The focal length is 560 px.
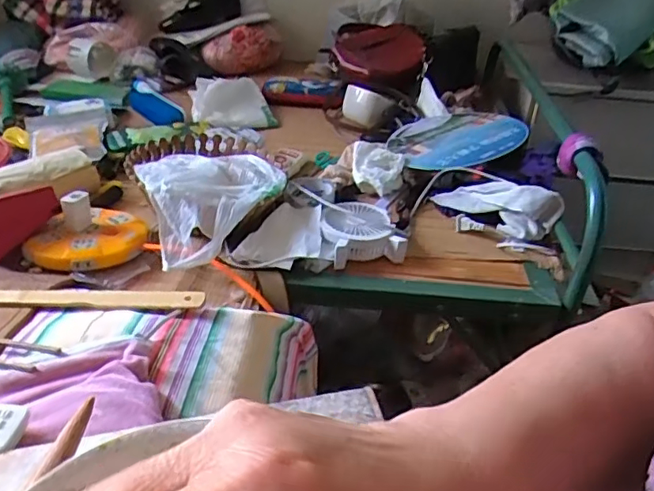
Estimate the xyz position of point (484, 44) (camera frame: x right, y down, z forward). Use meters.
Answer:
(0.380, -0.484, 1.357)

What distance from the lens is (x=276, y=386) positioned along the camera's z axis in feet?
2.096

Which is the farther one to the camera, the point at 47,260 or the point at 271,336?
the point at 47,260

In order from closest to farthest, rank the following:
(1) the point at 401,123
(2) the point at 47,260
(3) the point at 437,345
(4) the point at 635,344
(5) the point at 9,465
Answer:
(4) the point at 635,344, (5) the point at 9,465, (2) the point at 47,260, (3) the point at 437,345, (1) the point at 401,123

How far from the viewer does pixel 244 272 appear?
31.91 inches

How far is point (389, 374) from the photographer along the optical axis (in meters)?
1.257

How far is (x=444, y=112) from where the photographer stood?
1.271 meters

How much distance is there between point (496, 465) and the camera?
0.610ft

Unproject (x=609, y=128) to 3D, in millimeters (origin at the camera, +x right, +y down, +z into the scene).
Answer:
(670, -277, 1329)

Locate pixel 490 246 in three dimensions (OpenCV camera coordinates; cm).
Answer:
(26.6, 0.2, 91.0)

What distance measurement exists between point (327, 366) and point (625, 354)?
3.278 ft

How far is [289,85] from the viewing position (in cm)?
141.0

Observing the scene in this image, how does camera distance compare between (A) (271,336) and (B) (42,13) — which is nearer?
(A) (271,336)

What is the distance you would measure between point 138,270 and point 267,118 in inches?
25.49

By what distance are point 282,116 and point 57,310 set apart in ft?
2.596

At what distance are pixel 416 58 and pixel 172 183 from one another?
2.560ft

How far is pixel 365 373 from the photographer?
125.6 cm

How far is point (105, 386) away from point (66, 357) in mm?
66

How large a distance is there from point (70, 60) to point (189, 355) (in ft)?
4.048

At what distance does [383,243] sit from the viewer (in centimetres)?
86.3

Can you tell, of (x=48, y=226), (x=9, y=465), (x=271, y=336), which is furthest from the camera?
(x=48, y=226)

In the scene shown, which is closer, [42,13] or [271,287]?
[271,287]

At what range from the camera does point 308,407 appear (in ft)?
1.477
